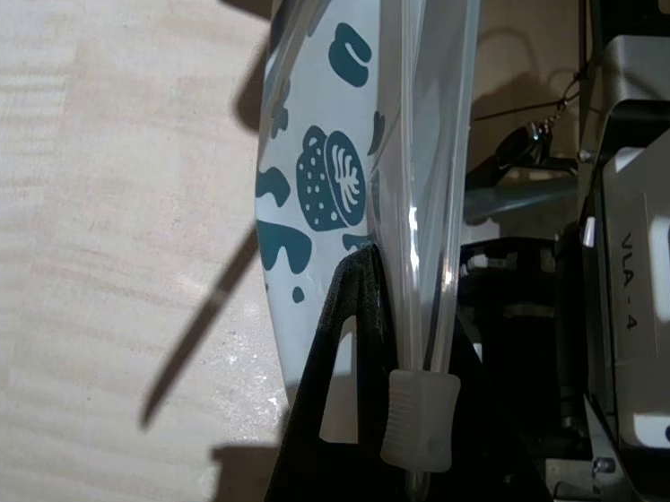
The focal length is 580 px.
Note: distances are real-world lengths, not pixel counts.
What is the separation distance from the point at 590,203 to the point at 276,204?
0.328m

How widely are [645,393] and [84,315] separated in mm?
302

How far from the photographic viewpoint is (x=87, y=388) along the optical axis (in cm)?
19.2

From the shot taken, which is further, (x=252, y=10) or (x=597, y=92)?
(x=597, y=92)

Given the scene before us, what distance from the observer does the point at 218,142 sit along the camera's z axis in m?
0.222

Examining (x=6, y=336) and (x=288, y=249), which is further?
(x=6, y=336)

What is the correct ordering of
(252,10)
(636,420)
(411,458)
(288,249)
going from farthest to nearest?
(636,420) → (252,10) → (288,249) → (411,458)

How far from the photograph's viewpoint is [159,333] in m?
0.199

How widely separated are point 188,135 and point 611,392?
0.995ft

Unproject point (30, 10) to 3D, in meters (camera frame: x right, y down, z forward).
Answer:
(-0.120, -0.095, 0.234)

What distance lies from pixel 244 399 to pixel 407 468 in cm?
12.6

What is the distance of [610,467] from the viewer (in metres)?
0.359

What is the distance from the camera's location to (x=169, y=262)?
20.7 centimetres

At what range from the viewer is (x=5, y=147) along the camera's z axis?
216 mm

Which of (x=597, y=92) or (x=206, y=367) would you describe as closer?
(x=206, y=367)

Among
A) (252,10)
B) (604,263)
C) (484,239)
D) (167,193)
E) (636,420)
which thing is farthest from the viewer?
(484,239)

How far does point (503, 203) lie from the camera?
772mm

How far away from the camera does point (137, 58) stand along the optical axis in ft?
0.757

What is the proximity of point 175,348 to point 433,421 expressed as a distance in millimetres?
138

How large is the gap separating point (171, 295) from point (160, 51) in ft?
0.322

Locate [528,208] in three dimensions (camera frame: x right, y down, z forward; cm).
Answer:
(25.5, -5.5, 77.2)

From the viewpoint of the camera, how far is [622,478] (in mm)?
345

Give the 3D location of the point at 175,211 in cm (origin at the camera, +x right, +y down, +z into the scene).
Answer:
(-5.8, -1.4, 21.3)
